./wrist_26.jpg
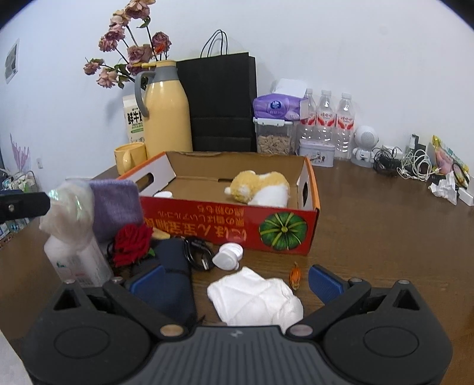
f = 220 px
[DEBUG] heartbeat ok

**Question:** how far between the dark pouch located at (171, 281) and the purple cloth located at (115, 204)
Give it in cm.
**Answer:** Approximately 10.4 cm.

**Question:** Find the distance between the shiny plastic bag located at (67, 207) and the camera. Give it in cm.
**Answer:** Approximately 15.5 cm.

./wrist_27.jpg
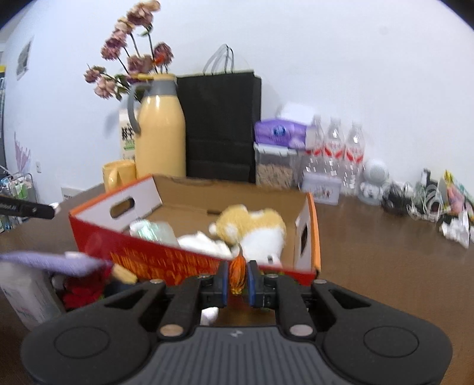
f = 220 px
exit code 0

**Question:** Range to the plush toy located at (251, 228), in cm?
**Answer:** Approximately 29.5 cm.

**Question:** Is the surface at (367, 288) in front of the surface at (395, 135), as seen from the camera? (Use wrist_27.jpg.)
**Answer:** Yes.

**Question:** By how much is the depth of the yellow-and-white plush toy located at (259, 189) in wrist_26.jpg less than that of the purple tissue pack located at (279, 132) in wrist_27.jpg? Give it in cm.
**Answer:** 14.9 cm.

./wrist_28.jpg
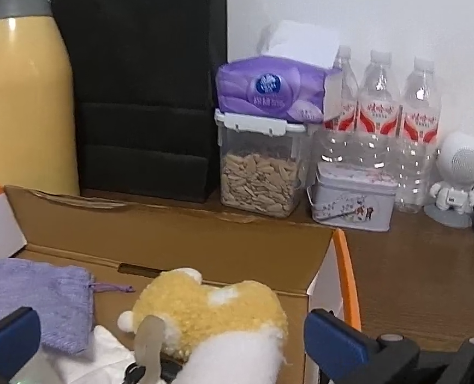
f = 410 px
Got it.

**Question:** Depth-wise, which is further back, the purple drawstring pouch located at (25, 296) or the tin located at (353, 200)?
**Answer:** The tin.

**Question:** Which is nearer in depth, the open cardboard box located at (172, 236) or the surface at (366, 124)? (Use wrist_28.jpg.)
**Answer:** The open cardboard box located at (172, 236).

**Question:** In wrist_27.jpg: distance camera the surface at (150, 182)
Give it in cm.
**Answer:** Approximately 43.6 cm.

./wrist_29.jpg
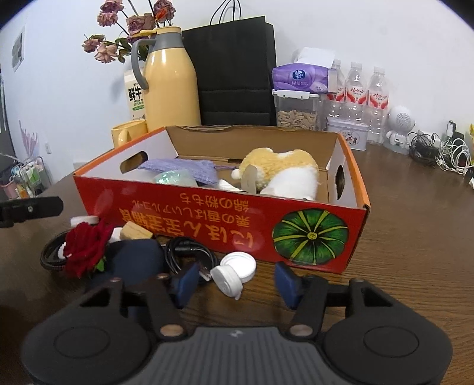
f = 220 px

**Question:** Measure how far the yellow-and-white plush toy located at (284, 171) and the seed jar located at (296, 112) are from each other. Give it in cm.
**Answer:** Approximately 30.9 cm.

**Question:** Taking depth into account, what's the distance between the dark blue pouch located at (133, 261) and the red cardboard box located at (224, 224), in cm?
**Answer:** Approximately 8.4 cm.

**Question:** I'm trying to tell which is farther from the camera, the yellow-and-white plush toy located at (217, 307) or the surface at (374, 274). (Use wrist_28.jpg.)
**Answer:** The surface at (374, 274).

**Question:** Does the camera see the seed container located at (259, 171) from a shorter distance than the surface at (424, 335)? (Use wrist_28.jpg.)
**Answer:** No.

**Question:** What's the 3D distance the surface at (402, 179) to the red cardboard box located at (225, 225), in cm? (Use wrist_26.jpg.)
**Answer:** Approximately 58.8 cm.

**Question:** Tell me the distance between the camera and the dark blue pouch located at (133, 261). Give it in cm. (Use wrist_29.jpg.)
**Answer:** Approximately 16.7 cm.

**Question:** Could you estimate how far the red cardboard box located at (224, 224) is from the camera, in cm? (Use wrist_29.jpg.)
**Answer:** Approximately 18.3 cm.

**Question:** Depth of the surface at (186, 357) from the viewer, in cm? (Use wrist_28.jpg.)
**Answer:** Approximately 24.0 cm.

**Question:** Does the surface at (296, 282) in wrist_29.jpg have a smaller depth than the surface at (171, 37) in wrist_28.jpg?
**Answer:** Yes.

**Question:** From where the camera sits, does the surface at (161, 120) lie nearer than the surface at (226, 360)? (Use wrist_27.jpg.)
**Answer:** No.

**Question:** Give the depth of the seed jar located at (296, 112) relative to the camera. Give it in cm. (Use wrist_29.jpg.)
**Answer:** Approximately 46.7 cm.

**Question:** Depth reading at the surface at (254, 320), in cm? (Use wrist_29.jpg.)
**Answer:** Approximately 15.0 cm.

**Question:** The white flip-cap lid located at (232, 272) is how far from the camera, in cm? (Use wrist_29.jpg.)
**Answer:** Approximately 16.0 cm.

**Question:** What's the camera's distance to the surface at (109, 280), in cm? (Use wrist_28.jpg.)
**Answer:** Approximately 34.7 cm.

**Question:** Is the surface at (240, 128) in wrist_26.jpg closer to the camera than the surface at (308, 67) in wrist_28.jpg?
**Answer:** No.

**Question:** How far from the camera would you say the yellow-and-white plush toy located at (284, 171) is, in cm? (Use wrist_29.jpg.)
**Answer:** Approximately 23.8 cm.

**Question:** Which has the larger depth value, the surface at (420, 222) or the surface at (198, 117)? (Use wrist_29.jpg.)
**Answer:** The surface at (198, 117).

